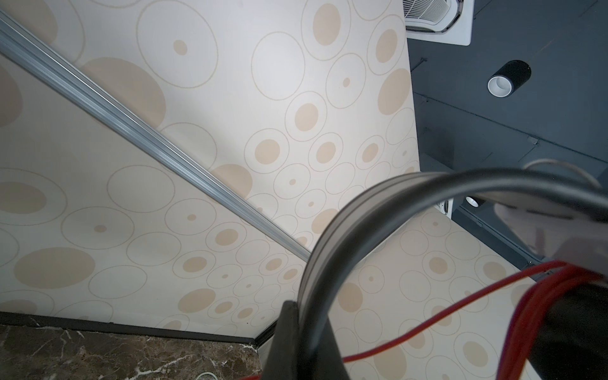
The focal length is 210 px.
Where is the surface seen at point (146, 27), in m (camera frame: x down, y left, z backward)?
(-0.207, 0.211, -0.289)

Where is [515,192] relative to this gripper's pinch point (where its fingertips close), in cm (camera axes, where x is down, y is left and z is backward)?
(-5.0, -6.9, 2.6)

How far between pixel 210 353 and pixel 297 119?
0.732m

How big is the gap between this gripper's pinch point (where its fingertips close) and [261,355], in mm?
1005

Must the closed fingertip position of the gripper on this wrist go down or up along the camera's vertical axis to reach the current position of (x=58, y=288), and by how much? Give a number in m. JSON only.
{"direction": "down", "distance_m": 0.136}

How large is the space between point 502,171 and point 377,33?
487mm

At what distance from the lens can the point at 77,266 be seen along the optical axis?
0.429 meters

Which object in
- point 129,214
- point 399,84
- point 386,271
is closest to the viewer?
point 129,214

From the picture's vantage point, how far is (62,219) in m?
0.374

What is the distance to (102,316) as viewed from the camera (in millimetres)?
512

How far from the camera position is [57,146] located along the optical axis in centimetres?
31.7

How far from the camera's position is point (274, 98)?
1.374 feet

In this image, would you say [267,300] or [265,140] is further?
[267,300]

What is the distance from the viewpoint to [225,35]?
1.090 ft

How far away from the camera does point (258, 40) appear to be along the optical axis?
0.354 meters

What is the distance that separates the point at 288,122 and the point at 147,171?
0.935 feet

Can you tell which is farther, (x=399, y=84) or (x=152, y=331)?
(x=152, y=331)

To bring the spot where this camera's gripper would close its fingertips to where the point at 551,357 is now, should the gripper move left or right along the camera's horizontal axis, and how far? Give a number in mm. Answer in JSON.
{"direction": "right", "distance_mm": 127}

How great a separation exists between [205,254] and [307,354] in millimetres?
577

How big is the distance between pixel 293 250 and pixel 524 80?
1893 mm

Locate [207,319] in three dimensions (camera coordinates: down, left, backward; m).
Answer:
(0.411, 0.320, -0.725)

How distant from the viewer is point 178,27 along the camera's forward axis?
303 mm

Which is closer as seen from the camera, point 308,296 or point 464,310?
point 308,296

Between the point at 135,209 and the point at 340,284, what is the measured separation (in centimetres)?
49.2

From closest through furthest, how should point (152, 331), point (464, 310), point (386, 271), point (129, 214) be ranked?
point (129, 214) → point (152, 331) → point (464, 310) → point (386, 271)

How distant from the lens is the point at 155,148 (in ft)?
1.149

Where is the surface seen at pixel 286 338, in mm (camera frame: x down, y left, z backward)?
(47, 5, -71)
